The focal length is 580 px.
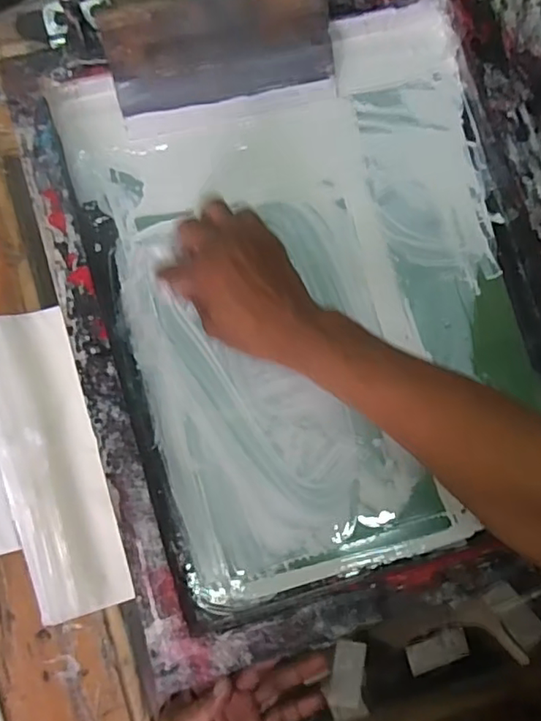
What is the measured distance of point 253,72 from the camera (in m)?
0.504

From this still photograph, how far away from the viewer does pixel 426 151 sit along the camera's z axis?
1.701ft

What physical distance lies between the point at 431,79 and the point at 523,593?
0.461 meters

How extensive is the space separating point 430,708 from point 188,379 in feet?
1.167

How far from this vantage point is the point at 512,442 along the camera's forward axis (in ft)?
1.090

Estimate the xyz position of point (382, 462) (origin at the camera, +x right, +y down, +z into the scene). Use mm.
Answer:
(93, 85, 469)

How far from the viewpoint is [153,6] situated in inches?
18.51

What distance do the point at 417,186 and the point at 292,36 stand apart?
155 millimetres

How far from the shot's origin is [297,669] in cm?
44.8

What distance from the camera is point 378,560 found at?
0.453 m

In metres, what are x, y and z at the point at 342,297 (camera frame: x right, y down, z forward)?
(0.061, -0.050, 0.494)

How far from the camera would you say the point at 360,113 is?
52.5 centimetres

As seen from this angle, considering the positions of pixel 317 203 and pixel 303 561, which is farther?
pixel 317 203

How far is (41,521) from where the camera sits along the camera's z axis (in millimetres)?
466

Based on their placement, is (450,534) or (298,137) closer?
(450,534)

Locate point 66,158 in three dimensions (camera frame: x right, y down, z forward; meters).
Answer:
(-0.166, -0.163, 0.509)

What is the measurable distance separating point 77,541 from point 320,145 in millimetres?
388

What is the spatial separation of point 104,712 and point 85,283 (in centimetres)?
35.0

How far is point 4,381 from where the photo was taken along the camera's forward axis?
1.564 ft

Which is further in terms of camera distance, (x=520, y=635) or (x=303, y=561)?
(x=520, y=635)
